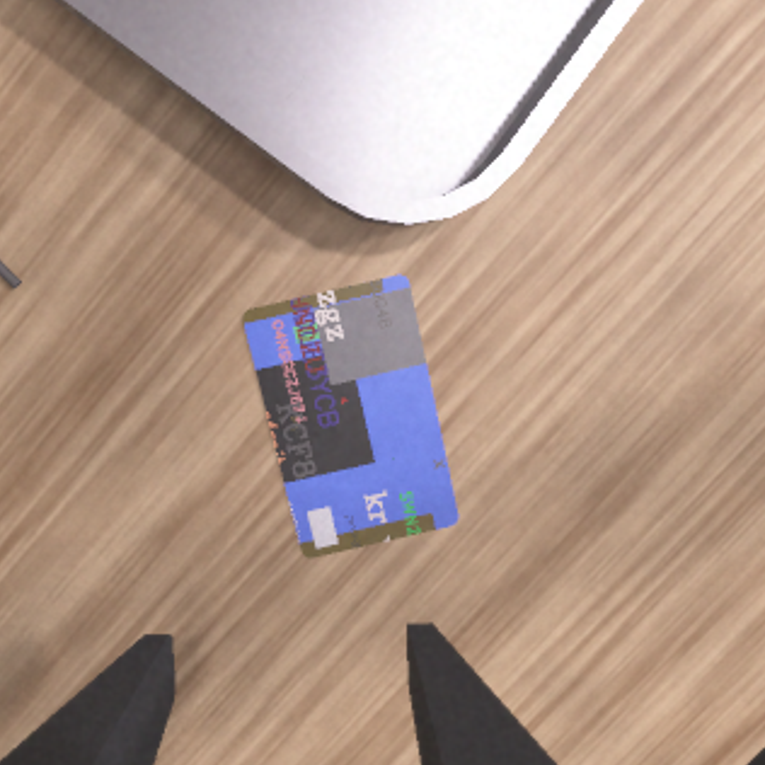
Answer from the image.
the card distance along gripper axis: 10.7 cm
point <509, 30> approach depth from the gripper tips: 10.1 cm
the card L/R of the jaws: right
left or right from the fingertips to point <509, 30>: right
